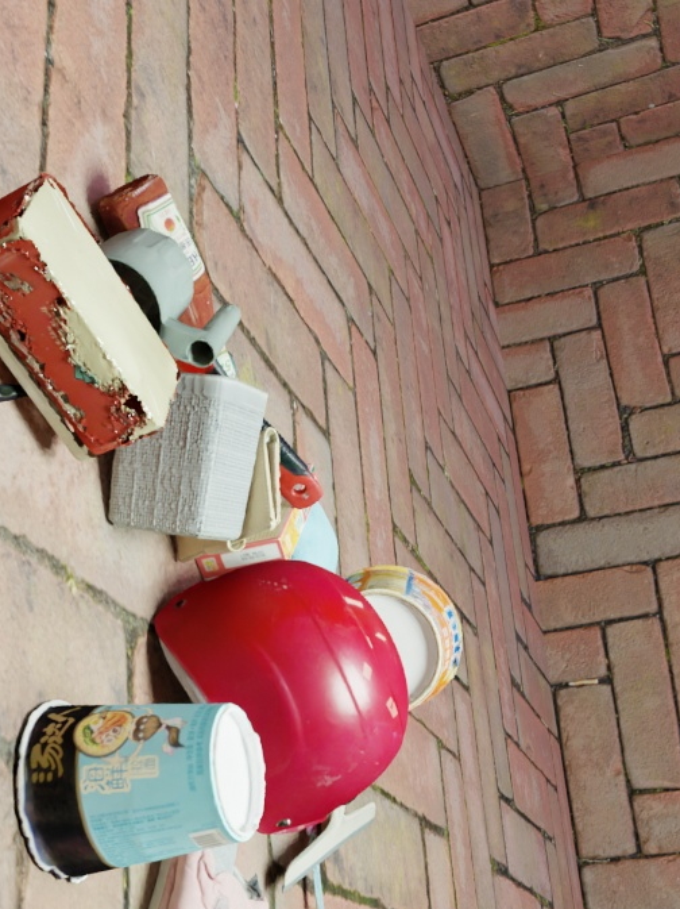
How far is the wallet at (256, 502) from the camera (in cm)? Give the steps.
Endpoints: (278, 434), (176, 559)
True size ≈ 12.6 cm
Size in the image = √((278 − 176)² + (559 − 434)²) = 161 px
Focal length ≈ 1240 px
Distance = focal length × true size ÷ size in the image = 1240 × 12.6 ÷ 161 = 97.0 cm
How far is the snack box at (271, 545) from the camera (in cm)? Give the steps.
Endpoints: (310, 472), (208, 578)
True size ≈ 12.8 cm
Size in the image = √((310 − 208)² + (578 − 472)²) = 147 px
Distance = focal length × true size ÷ size in the image = 1240 × 12.8 ÷ 147 = 108.0 cm
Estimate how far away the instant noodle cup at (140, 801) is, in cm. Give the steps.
Endpoints: (14, 790), (265, 790)
True size ≈ 14.9 cm
Size in the image = 265 − 14 = 251 px
Distance = focal length × true size ÷ size in the image = 1240 × 14.9 ÷ 251 = 73.6 cm
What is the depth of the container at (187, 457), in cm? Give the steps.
Endpoints: (201, 374), (169, 535)
True size ≈ 12.0 cm
Size in the image = √((201 − 169)² + (535 − 374)²) = 164 px
Distance = focal length × true size ÷ size in the image = 1240 × 12.0 ÷ 164 = 90.7 cm
